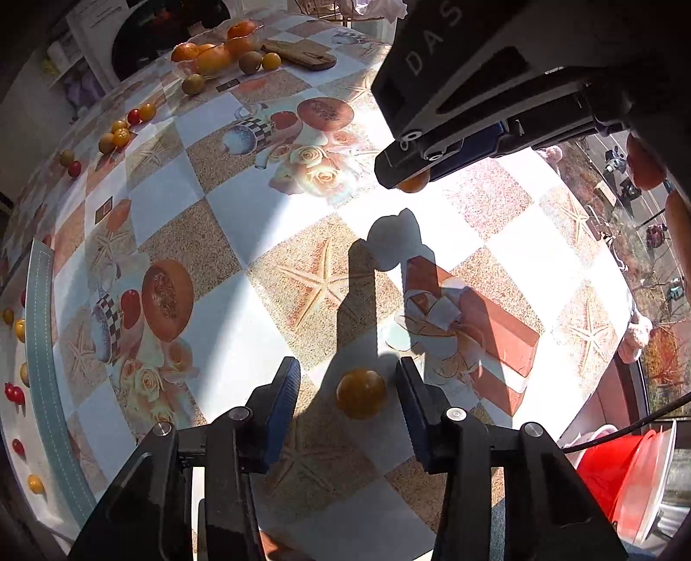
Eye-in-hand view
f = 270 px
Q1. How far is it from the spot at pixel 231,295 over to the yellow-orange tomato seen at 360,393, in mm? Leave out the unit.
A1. 85

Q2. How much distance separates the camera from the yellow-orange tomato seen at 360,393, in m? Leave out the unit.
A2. 0.113

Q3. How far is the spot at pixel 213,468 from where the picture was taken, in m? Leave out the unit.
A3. 0.051

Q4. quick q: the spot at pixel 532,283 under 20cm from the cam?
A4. yes

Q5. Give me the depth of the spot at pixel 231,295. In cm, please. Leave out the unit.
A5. 13.6

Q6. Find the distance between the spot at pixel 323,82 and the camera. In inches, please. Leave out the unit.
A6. 7.5

